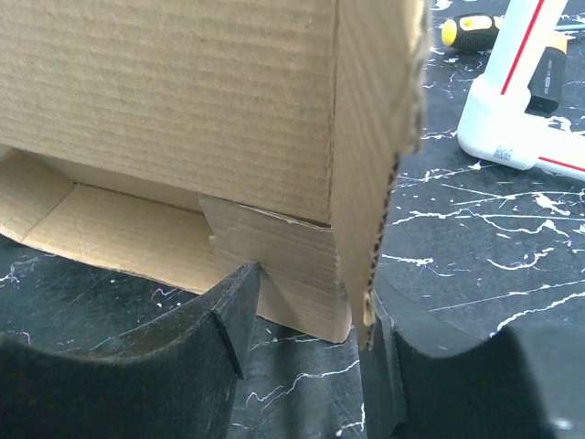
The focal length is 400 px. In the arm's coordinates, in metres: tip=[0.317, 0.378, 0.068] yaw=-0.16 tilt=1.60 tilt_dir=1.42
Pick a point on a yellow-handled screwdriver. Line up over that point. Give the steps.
Yellow-handled screwdriver: at (470, 31)
Going straight down, the gripper lands at: (302, 302)
Gap right in the picture ≈ 0.134 m
Gap up in the picture ≈ 0.254 m
Picture right, in the arm's axes = (cos(yaw), sin(yaw)) = (cos(-0.16), sin(-0.16)) = (0.987, -0.159)
Picture up, in the arm's axes = (-sin(yaw), cos(yaw)) = (0.159, 0.987)
Move = gap right × picture right + gap up × picture up = 0.134 × (0.987, -0.159) + 0.254 × (0.159, 0.987) = (0.173, 0.229) m
Target = tip + move = (0.317, 0.378) + (0.173, 0.229) = (0.490, 0.607) m
Length of the move = √(0.173² + 0.229²) = 0.287 m
Lined up before moving (within 0.02 m)? 0.287 ≥ 0.02, so no
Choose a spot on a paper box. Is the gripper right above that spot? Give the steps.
Paper box: at (203, 119)
Going straight down, the gripper lands at: (302, 302)
Gap right in the picture ≈ -0.025 m
Gap up in the picture ≈ -0.003 m
Picture right, in the arm's axes = (cos(yaw), sin(yaw)) = (cos(-0.16), sin(-0.16)) = (0.987, -0.159)
Picture up, in the arm's axes = (-sin(yaw), cos(yaw)) = (0.159, 0.987)
Move = gap right × picture right + gap up × picture up = -0.025 × (0.987, -0.159) + (-0.003) × (0.159, 0.987) = (-0.025, 0.001) m
Target = tip + move = (0.317, 0.378) + (-0.025, 0.001) = (0.292, 0.379) m
Length of the move = √((-0.025)² + 0.001²) = 0.025 m
Lined up (within 0.02 m)? 0.025 ≥ 0.02, so no
